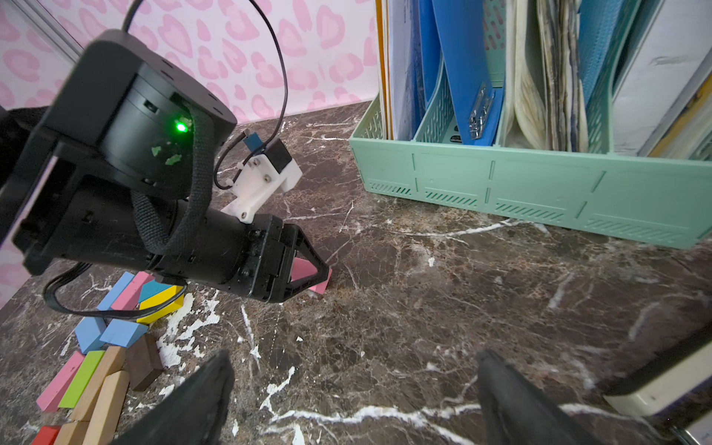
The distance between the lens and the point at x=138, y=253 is 15.7 centimeters.
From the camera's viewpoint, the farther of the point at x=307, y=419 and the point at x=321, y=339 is the point at x=321, y=339.
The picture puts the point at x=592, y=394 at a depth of 19.1 centimeters.
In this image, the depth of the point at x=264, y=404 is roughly 25.5 centimeters.
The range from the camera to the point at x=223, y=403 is 8.9 centimeters.
